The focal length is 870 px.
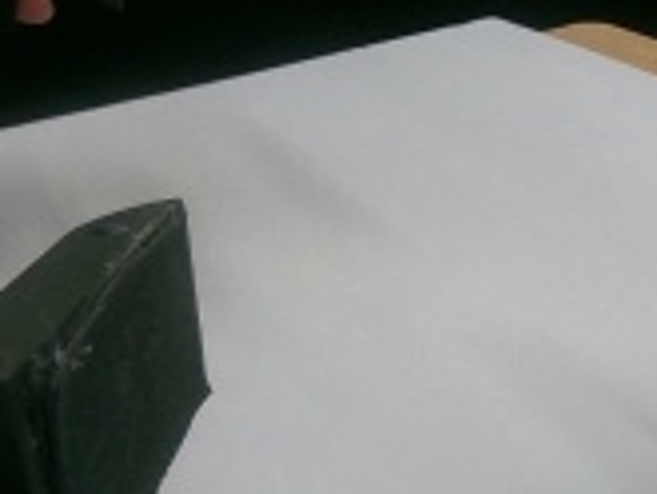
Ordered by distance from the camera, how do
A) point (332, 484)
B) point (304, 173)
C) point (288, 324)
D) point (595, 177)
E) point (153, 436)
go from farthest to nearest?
point (304, 173)
point (595, 177)
point (288, 324)
point (332, 484)
point (153, 436)

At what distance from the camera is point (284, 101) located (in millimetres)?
595

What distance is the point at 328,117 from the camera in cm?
56.3

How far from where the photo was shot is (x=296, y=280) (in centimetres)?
39.6

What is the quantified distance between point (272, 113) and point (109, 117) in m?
0.11

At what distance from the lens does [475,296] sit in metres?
0.36

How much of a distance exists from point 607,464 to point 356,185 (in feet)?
0.79

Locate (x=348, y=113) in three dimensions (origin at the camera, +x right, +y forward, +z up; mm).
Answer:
(15, 564, 85)

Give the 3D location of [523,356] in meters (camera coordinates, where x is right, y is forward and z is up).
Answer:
(0.075, 0.323, -0.042)

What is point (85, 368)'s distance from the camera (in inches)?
3.03

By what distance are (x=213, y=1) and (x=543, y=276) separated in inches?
24.62

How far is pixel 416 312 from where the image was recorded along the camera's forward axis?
1.184 feet

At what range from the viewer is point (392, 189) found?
463 millimetres

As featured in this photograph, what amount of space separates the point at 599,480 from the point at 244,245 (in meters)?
0.22

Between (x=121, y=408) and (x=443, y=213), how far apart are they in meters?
0.36

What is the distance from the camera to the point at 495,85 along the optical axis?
582mm

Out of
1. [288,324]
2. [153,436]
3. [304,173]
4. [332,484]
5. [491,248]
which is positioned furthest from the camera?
[304,173]

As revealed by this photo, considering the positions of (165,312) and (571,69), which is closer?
(165,312)

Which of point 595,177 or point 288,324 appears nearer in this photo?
point 288,324

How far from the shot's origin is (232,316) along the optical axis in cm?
37.8

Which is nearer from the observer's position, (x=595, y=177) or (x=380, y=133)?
(x=595, y=177)

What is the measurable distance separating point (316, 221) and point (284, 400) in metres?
0.14

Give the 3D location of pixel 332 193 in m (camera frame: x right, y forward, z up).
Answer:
(0.004, 0.468, 0.028)
